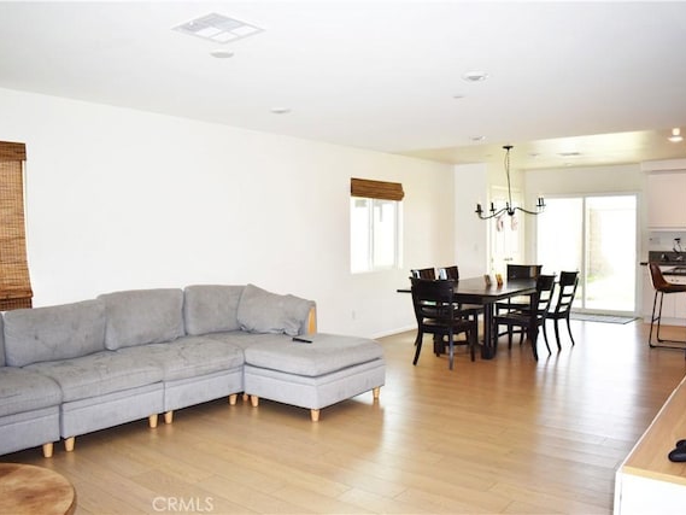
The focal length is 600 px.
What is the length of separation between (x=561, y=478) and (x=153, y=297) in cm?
339

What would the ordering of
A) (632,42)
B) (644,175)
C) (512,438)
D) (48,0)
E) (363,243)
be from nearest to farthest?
1. (48,0)
2. (632,42)
3. (512,438)
4. (363,243)
5. (644,175)

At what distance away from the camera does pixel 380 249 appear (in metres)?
8.44

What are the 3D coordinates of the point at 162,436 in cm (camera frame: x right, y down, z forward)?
(-128, 126, 422)

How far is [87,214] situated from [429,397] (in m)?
3.26

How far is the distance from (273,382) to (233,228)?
76.3 inches

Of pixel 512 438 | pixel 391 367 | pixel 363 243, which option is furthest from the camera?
pixel 363 243

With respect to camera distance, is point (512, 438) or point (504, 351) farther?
point (504, 351)

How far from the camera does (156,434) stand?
425cm

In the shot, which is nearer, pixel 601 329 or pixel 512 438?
pixel 512 438

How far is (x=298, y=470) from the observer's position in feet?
11.8

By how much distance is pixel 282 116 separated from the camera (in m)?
5.50

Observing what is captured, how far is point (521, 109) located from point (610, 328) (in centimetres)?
508

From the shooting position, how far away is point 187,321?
17.3 feet

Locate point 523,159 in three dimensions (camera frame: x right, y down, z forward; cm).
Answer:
(287, -155, 949)

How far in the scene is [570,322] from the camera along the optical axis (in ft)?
31.6

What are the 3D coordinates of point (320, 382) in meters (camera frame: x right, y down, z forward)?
(-0.17, 0.95, 4.55)

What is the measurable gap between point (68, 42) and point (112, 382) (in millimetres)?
2180

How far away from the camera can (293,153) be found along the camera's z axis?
677 cm

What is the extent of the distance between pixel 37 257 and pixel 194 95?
174 cm

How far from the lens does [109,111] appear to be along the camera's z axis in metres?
5.04

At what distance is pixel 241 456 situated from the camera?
3.83 m

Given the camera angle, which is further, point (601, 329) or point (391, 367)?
point (601, 329)
